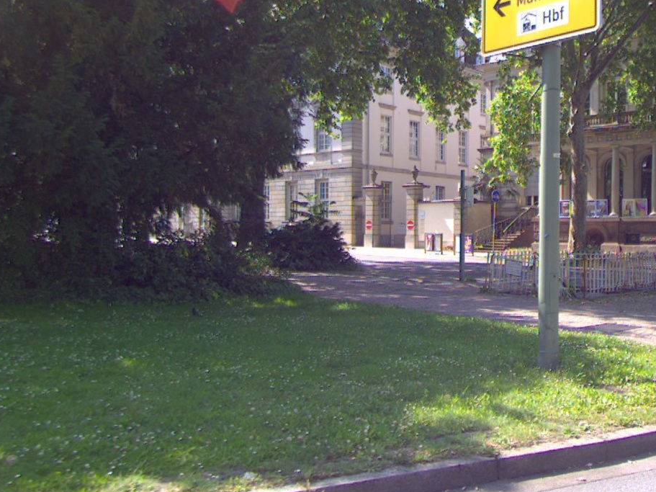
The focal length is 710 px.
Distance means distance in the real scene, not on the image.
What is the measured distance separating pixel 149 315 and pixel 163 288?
8.57ft

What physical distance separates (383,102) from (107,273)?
137ft

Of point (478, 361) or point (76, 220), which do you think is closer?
point (478, 361)

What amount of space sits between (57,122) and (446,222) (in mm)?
35506

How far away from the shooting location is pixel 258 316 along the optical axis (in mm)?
10309

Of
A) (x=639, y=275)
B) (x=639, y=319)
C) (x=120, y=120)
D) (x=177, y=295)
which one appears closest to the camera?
(x=639, y=319)

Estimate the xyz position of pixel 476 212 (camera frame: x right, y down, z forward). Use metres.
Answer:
(9.56, -2.09, 44.65)

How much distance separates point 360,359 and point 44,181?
7998 millimetres

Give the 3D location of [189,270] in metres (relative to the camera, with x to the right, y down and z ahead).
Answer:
(-2.49, 0.43, 13.48)

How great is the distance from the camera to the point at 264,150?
1290cm

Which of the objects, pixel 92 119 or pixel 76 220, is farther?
pixel 76 220

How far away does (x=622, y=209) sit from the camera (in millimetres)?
34913

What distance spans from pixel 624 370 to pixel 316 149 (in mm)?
45997

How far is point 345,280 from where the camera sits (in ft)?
57.3

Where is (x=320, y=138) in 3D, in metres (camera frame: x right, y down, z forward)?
(-0.41, -7.48, 51.93)

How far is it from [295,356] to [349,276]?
11.1m

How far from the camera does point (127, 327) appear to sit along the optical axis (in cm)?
900

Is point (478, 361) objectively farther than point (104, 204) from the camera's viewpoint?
No

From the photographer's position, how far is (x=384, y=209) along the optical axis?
174 feet

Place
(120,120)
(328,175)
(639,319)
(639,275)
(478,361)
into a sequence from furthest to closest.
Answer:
(328,175), (639,275), (120,120), (639,319), (478,361)

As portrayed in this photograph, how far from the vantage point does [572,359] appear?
7032mm

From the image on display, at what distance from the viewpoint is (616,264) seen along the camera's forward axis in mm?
15517

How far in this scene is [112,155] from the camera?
10656 mm
